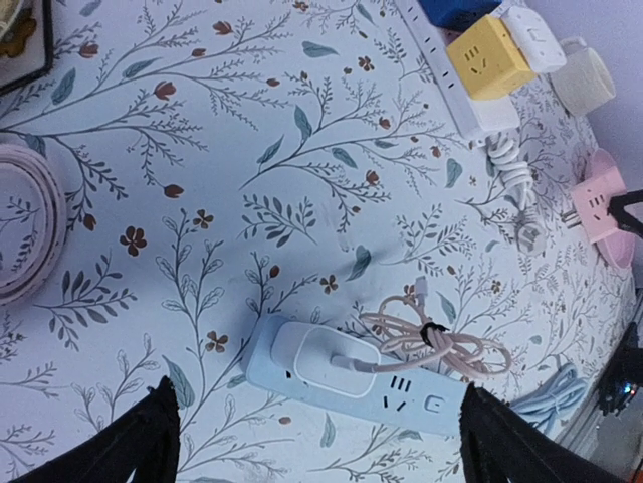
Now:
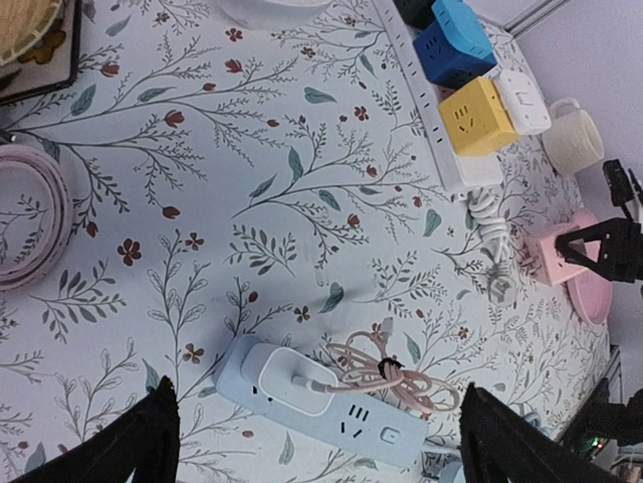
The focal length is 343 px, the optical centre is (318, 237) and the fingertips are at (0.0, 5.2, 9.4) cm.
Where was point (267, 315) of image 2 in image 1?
[292, 289]
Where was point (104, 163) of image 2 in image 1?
[94, 149]
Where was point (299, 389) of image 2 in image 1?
[339, 370]
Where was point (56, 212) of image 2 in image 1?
[49, 210]
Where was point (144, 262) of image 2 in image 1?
[150, 249]
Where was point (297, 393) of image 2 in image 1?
[338, 375]
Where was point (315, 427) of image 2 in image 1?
[357, 405]
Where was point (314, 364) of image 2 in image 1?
[351, 340]
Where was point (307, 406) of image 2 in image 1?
[350, 387]
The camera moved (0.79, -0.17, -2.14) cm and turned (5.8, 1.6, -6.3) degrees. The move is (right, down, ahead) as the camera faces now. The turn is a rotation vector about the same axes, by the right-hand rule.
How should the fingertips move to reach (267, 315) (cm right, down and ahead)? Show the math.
Same point in image 1: (292, 289)
Lens distortion: small
With the camera's turn undone = (292, 289) rotated by (-5.8, -1.6, 6.3) degrees = (274, 322)
Parallax in x = 274 − 267 = 7 px, too small to triangulate
Estimated depth ≈ 23.6 cm
Right of the camera ≈ -3.6 cm
Down from the camera ≈ 5.5 cm
Offset = (right, down, depth) − fingertips = (-3.6, 5.5, 23.6) − (0.0, 5.2, 9.4) = (-3.6, 0.3, 14.2) cm
Between the fingers? no
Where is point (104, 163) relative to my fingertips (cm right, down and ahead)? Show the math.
Same point in image 1: (94, 149)
Lens distortion: too large to triangulate
Estimated depth ≈ 20.6 cm
Right of the camera ≈ -15.1 cm
Down from the camera ≈ -5.2 cm
Offset = (right, down, depth) − fingertips = (-15.1, -5.2, 20.6) − (0.0, 5.2, 9.4) = (-15.1, -10.4, 11.2) cm
Between the fingers? no
